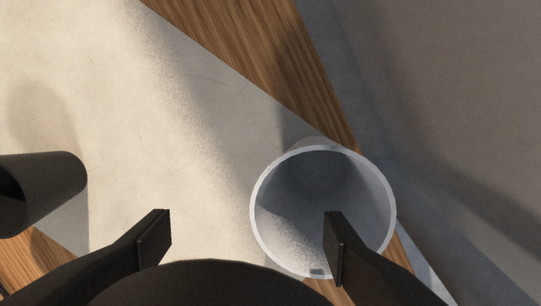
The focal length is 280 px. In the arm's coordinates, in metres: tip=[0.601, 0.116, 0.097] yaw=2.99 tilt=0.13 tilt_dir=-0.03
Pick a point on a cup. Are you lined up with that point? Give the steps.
Cup: at (312, 193)
Spot straight below the gripper: (267, 181)
Gap right in the picture ≈ 0.034 m
Gap up in the picture ≈ -0.039 m
Picture right, in the arm's axes = (cos(yaw), sin(yaw)) = (cos(2.99), sin(2.99)) = (-0.989, 0.151)
Picture up, in the arm's axes = (-sin(yaw), cos(yaw)) = (-0.151, -0.989)
Move = gap right * picture right + gap up * picture up = 0.034 * (-0.989, 0.151) + (-0.039) * (-0.151, -0.989) = (-0.028, 0.044) m
Target = tip + move = (0.601, 0.116) + (-0.028, 0.044) = (0.573, 0.160) m
Length of the move = sqrt((-0.028)^2 + 0.044^2) = 0.052 m
Lined up (within 0.02 m)? 0.052 >= 0.02, so no
